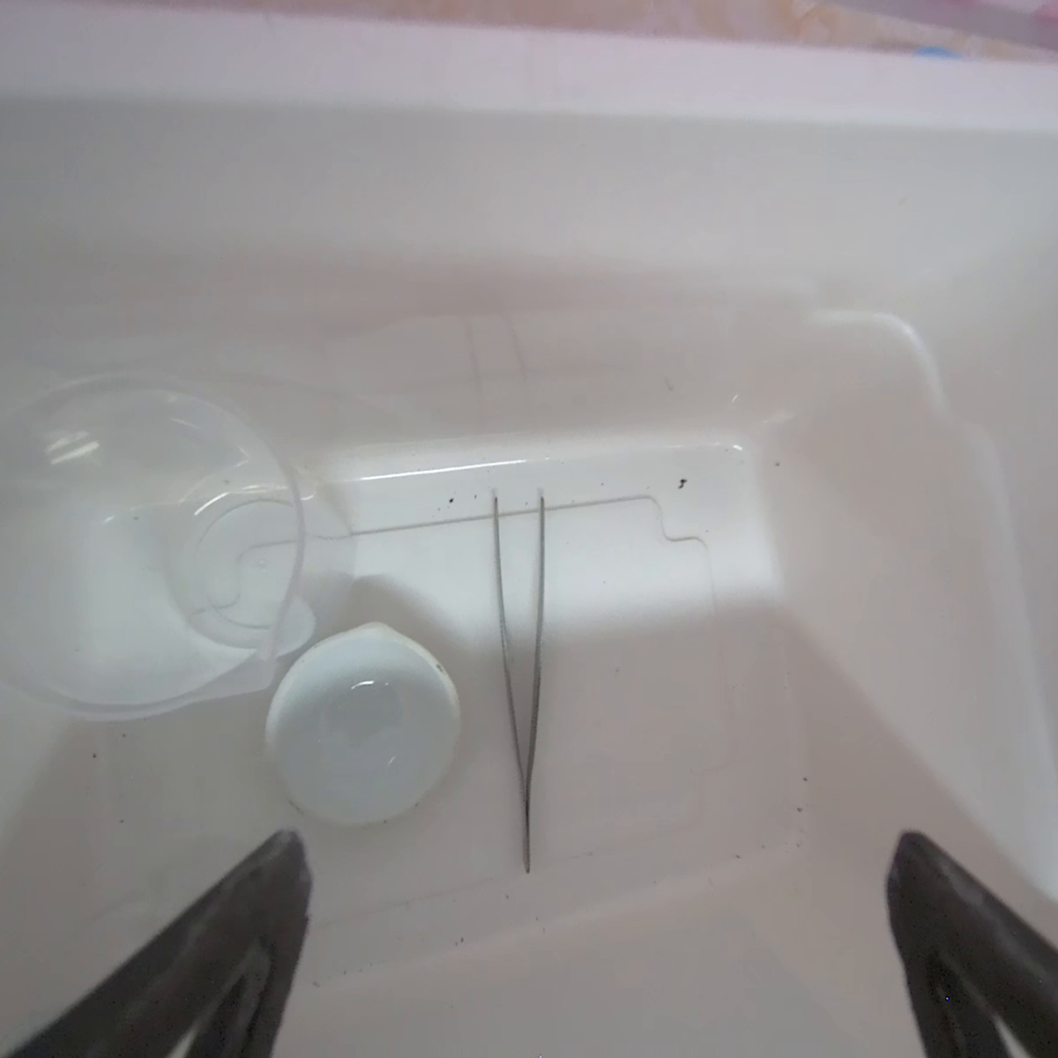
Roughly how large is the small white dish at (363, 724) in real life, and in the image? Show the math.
True size ≈ 6.6 cm
Opposite edges: (327, 637), (399, 814)
Apparent size = √((399 − 327)² + (814 − 637)²) = 191 px
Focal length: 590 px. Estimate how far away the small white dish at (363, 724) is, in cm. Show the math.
Distance from the camera = focal length × true size ÷ apparent size = 590 × 6.6 ÷ 191 = 20.4 cm
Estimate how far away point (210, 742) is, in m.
0.221
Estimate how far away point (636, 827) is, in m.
0.252
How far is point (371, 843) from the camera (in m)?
0.230
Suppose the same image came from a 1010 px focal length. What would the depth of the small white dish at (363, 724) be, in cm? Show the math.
Distance from the camera = focal length × true size ÷ apparent size = 1010 × 6.6 ÷ 191 = 34.9 cm
